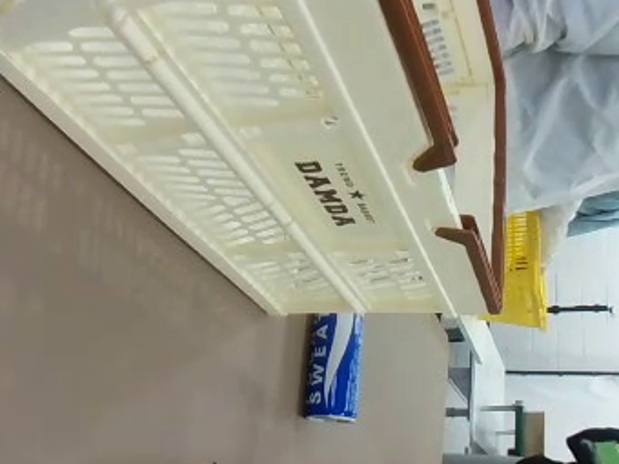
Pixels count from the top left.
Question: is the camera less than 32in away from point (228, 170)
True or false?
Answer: True.

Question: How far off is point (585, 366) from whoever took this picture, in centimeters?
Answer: 430.2

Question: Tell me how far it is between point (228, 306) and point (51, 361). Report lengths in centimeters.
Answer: 20.1

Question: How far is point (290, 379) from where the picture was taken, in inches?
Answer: 24.5

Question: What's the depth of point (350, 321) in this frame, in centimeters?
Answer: 65.8

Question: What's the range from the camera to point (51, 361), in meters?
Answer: 0.342

